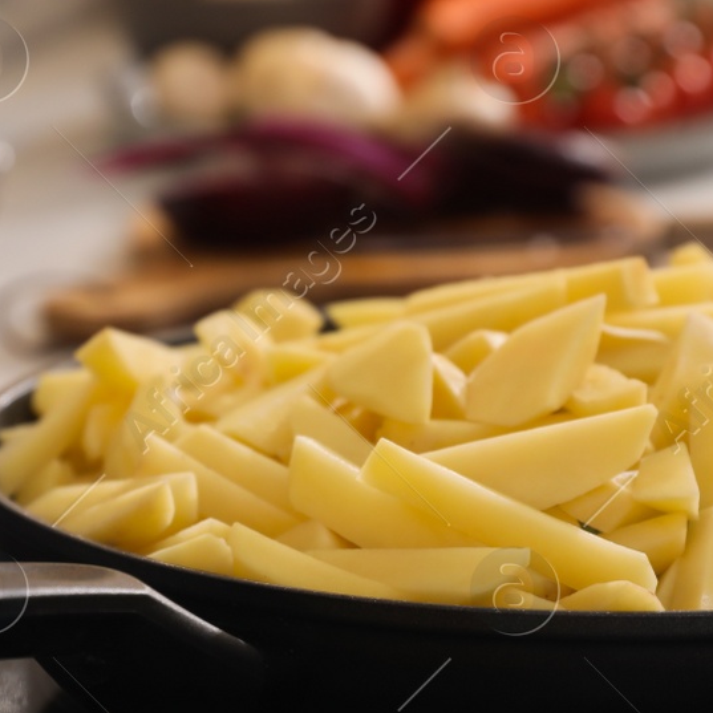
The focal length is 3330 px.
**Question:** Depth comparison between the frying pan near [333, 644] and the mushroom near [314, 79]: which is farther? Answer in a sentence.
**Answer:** The mushroom is deeper.

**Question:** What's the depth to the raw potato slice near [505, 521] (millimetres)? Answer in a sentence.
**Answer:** The depth is 739 mm.

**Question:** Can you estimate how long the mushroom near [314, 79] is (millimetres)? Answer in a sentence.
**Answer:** I'd put the mushroom near [314, 79] at 67 mm.

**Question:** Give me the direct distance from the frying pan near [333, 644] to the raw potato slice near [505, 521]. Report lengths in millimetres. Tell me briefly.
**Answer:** Best guess: 48 mm.

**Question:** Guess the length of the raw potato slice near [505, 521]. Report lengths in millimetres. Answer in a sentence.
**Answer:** I'd say 69 mm.

